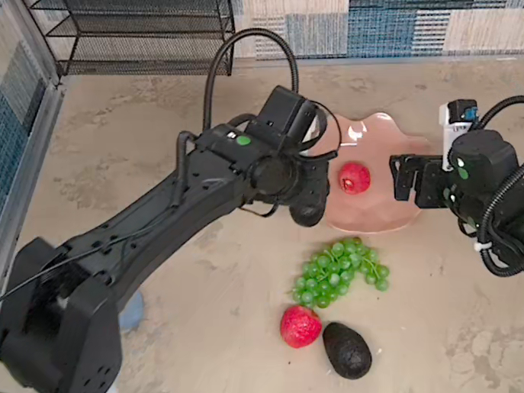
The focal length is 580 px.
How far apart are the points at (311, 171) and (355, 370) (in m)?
0.280
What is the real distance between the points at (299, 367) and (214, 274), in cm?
20.6
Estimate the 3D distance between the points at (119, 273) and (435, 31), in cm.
92.0
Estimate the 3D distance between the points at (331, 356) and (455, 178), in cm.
31.7
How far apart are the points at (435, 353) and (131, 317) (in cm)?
45.8
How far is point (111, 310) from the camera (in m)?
0.453
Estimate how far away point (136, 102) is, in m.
1.176
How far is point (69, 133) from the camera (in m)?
1.122
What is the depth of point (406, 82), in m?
1.198
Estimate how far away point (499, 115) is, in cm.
72.2
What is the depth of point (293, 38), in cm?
123.2
